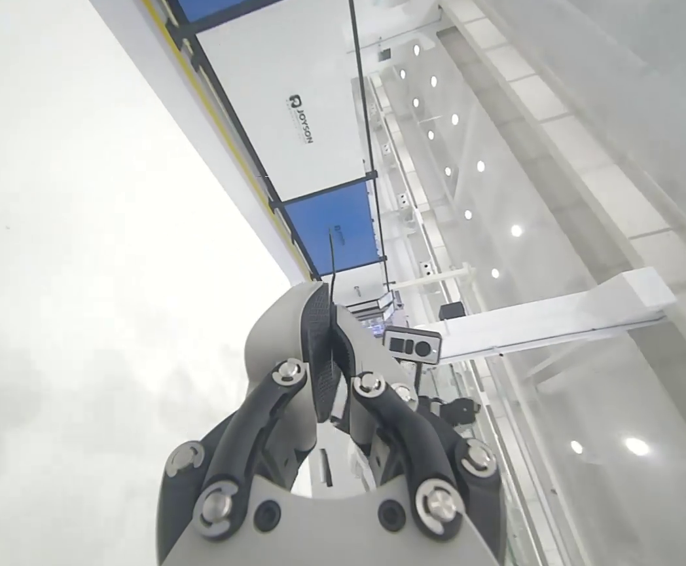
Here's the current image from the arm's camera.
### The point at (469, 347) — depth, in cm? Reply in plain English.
Approximately 325 cm.

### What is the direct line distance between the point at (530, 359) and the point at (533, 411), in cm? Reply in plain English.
My estimate is 80 cm.

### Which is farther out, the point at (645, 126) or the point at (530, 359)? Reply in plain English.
The point at (530, 359) is farther.

